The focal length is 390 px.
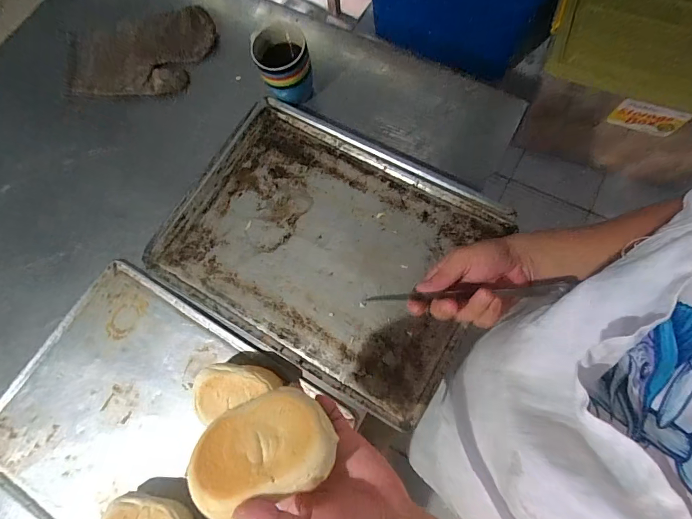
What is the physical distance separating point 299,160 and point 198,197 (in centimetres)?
16.9

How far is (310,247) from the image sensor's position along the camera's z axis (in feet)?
1.91

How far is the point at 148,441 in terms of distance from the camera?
53.9cm

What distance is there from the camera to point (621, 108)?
1.17 metres

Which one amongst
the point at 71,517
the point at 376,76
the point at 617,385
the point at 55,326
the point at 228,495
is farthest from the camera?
the point at 376,76

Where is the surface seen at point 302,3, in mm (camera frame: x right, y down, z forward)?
(-211, -1230, 1858)

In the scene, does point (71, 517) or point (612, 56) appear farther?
point (612, 56)

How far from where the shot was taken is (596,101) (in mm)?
1179

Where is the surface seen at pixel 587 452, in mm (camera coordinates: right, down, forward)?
(154, 123, 246)

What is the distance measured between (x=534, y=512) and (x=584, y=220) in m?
1.51

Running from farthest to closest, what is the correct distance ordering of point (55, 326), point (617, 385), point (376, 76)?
point (376, 76)
point (55, 326)
point (617, 385)

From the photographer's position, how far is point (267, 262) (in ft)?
1.91

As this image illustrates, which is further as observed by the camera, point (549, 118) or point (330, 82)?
point (549, 118)

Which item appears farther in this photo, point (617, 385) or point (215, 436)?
point (215, 436)

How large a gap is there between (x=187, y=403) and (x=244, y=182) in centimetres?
34.2

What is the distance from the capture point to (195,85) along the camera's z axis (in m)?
0.71

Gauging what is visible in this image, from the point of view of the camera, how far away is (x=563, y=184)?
4.749 ft

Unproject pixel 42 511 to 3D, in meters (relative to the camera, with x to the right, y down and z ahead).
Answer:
(-0.409, 0.338, 0.519)

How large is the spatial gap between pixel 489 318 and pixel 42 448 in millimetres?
626

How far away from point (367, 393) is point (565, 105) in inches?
46.27

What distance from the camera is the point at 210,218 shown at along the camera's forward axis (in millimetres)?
604

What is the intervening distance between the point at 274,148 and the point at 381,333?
13.50 inches

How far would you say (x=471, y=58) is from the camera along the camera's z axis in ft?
5.22
